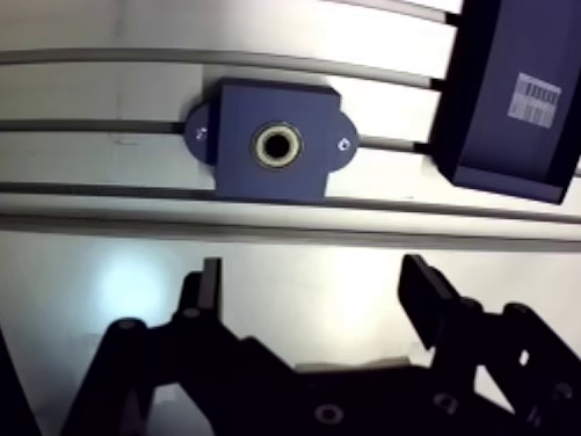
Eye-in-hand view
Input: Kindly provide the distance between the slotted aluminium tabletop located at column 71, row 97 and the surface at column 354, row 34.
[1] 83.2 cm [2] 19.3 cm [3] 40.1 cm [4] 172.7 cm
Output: 2
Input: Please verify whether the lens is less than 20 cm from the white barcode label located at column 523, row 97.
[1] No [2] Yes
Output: 1
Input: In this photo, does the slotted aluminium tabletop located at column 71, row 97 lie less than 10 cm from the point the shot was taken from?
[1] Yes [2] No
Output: 2
